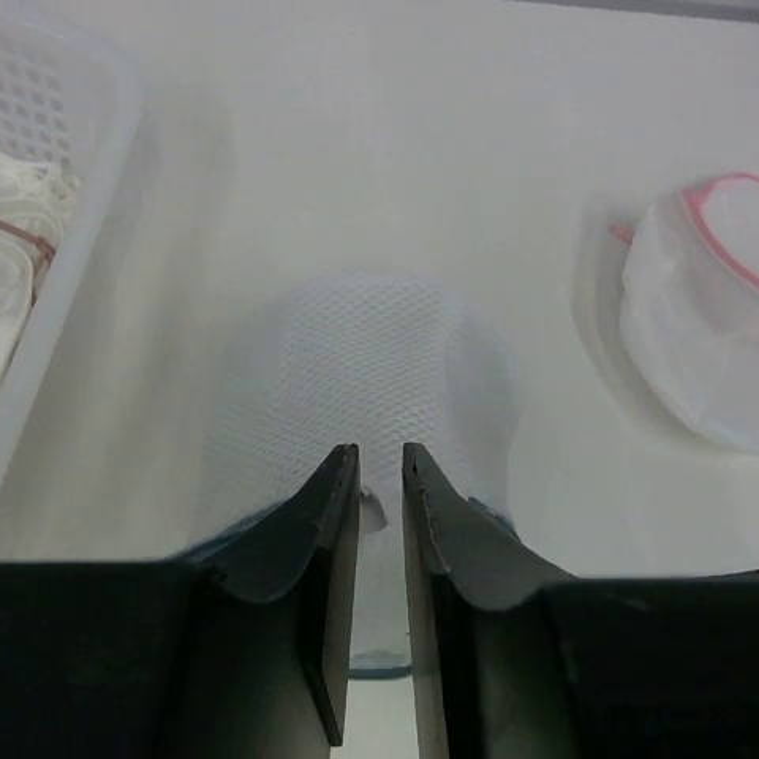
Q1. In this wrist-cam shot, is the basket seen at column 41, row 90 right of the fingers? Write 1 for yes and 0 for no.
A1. 0

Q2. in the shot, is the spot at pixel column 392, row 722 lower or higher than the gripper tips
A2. In the shot, the spot at pixel column 392, row 722 appears lower than the gripper tips.

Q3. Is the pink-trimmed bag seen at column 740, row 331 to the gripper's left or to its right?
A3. That's right.

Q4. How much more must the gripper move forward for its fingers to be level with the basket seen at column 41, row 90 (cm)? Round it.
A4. About 25 cm.

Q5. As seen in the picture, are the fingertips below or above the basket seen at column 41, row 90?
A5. In the picture, the fingertips are below the basket seen at column 41, row 90.

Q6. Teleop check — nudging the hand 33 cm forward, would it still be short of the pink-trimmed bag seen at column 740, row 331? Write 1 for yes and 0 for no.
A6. 0

